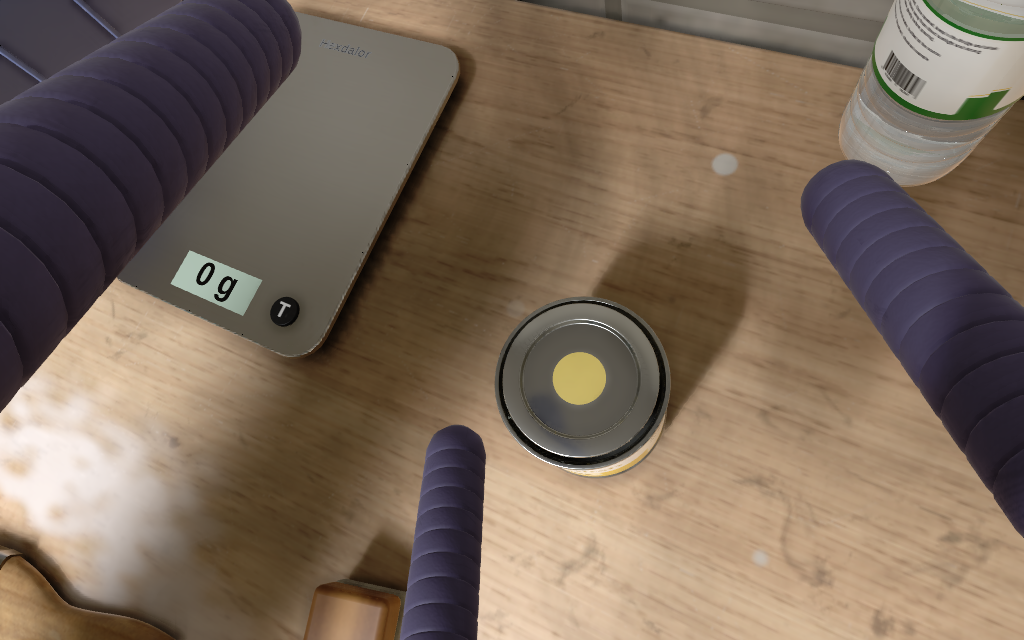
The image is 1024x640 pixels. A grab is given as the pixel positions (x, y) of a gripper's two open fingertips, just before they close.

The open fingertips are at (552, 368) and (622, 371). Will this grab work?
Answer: No

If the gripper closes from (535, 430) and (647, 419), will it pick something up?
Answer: No

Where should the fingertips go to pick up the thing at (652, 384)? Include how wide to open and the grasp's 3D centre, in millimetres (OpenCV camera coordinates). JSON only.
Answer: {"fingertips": [[500, 436], [673, 344]], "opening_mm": 90, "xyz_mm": [34, 33, 282]}

